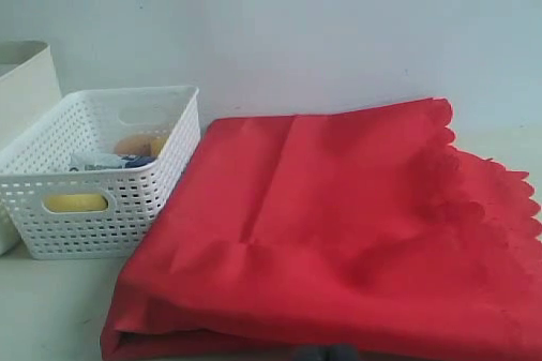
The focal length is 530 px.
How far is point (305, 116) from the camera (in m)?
0.66
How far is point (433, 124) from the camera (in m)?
0.63
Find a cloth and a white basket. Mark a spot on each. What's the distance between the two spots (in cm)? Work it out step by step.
Cloth: pixel (346, 227), depth: about 47.6 cm
White basket: pixel (89, 120), depth: about 61.2 cm
Offset in the image plane: about 31.6 cm
Depth offset = 61.2 - 47.6 = 13.6 cm
Total distance = sqrt(offset in the image plane^2 + depth offset^2) = sqrt(31.6^2 + 13.6^2) = 34.4 cm
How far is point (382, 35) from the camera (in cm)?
61.7
